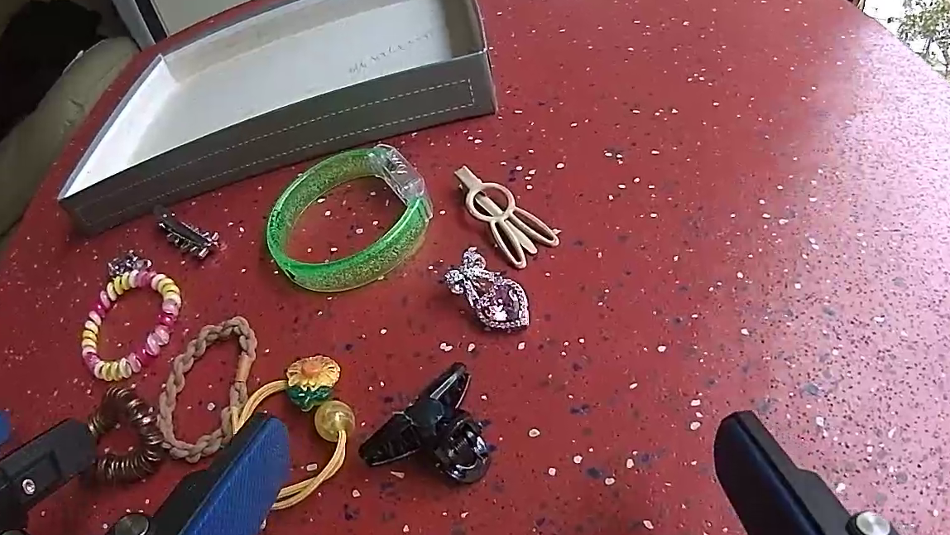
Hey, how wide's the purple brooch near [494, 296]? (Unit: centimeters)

1.7 cm

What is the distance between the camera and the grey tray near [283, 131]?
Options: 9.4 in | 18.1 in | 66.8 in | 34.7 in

9.4 in

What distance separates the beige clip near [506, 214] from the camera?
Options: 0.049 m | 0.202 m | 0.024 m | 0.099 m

0.202 m

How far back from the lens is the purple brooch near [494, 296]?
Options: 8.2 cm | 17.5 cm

17.5 cm

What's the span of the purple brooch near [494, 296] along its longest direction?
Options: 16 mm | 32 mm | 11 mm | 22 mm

32 mm

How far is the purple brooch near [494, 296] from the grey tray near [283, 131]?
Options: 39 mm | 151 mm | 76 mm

151 mm

